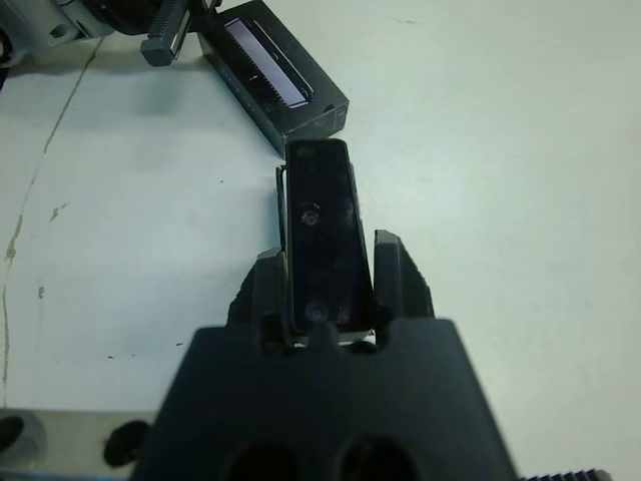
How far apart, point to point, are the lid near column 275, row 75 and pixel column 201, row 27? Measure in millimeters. Close to 61 millimeters.
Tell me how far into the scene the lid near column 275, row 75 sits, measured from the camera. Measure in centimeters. I'd say 20.1 centimeters.
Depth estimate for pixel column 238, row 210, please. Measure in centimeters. The depth is 19.8 centimeters.
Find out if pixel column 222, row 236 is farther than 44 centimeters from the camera nope
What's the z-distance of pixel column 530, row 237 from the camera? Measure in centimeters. About 21.0 centimeters from the camera.
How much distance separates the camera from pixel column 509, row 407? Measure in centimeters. I'd say 17.7 centimeters.
